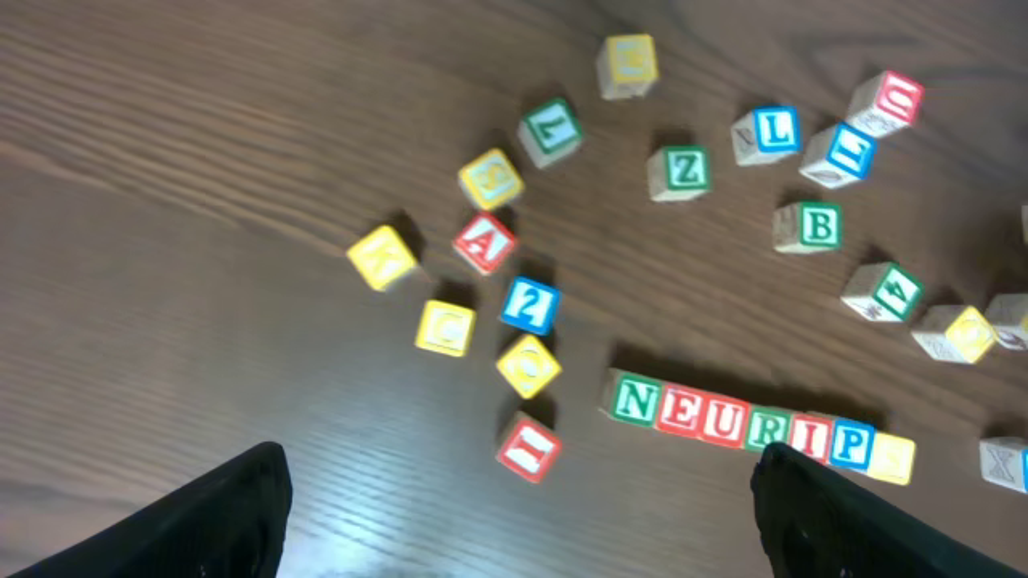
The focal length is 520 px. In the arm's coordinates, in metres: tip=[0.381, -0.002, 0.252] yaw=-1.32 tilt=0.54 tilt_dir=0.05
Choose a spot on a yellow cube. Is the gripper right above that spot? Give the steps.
Yellow cube: pixel (530, 368)
Where the gripper would land: (469, 367)
Offset right in the image ~ 0.037 m
Offset up in the image ~ 0.002 m
Image right, in the arm's axes = (cos(yaw), sin(yaw)) = (cos(-1.32), sin(-1.32)) = (0.248, -0.969)
Image up, in the arm's axes = (-sin(yaw), cos(yaw)) = (0.969, 0.248)
Move = offset right * image right + offset up * image up = 0.037 * (0.248, -0.969) + 0.002 * (0.969, 0.248) = (0.011, -0.035) m
Target = tip + move = (0.381, -0.002) + (0.011, -0.035) = (0.392, -0.037) m
Distance to move = sqrt(0.011**2 + (-0.035)**2) = 0.037 m
Lined up (within 0.02 m)? 0.037 >= 0.02, so no
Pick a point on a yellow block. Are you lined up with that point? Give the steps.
Yellow block: pixel (383, 259)
Where the gripper would land: (469, 367)
Offset right in the image ~ -0.055 m
Offset up in the image ~ 0.068 m
Image right, in the arm's axes = (cos(yaw), sin(yaw)) = (cos(-1.32), sin(-1.32)) = (0.248, -0.969)
Image up, in the arm's axes = (-sin(yaw), cos(yaw)) = (0.969, 0.248)
Move = offset right * image right + offset up * image up = -0.055 * (0.248, -0.969) + 0.068 * (0.969, 0.248) = (0.052, 0.070) m
Target = tip + move = (0.381, -0.002) + (0.052, 0.070) = (0.433, 0.068) m
Distance to move = sqrt(0.052**2 + 0.070**2) = 0.087 m
Lined up (within 0.02 m)? 0.087 >= 0.02, so no
